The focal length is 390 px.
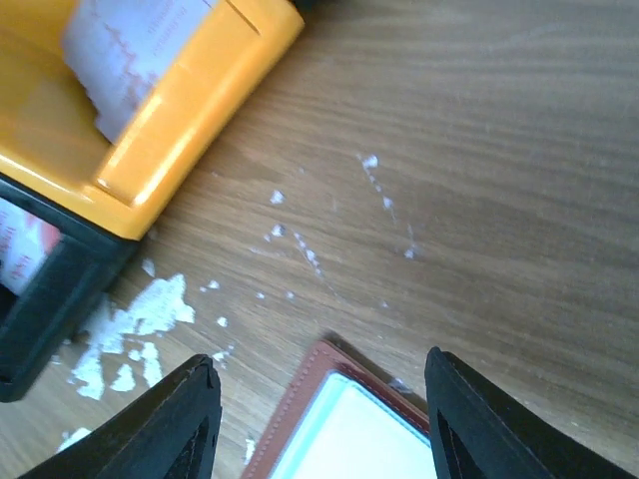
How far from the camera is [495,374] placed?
128mm

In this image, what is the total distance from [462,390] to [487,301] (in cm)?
6.3

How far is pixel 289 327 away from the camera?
0.542 feet

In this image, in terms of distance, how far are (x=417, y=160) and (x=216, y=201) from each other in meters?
0.10

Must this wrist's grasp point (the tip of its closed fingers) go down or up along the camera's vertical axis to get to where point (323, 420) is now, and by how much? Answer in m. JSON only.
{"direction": "down", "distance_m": 0.033}

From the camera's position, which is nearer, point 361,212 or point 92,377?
point 361,212

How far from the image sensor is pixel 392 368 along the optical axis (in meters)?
0.14

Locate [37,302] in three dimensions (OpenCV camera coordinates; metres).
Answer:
(-0.133, 0.029, 0.181)

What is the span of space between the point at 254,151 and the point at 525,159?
115 mm

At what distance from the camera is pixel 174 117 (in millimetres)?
155

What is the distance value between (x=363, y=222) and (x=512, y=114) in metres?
0.07

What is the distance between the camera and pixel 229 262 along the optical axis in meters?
0.18

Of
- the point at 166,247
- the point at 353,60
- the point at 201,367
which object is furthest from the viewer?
the point at 166,247

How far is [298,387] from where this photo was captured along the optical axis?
0.16 m

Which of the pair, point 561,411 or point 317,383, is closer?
point 561,411

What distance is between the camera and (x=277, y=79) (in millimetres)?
183

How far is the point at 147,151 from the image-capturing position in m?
0.16

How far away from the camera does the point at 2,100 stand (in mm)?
168

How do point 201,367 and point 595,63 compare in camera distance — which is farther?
point 595,63

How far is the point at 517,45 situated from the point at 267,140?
0.351ft

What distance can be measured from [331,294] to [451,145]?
0.240 feet

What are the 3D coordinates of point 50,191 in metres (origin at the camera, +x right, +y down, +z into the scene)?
(-0.109, -0.020, 0.156)

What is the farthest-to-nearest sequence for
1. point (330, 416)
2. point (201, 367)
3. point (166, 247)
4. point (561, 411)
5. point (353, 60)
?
point (166, 247) → point (353, 60) → point (330, 416) → point (561, 411) → point (201, 367)

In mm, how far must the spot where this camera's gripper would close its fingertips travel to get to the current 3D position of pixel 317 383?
60

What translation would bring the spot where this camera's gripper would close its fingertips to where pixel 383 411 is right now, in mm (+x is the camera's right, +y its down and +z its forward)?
(21, 26, 38)

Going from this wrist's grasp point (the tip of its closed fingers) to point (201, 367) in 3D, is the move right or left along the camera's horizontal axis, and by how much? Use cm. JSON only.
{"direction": "left", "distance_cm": 2.7}

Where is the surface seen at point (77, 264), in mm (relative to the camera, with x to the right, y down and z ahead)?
(-110, 11, 174)
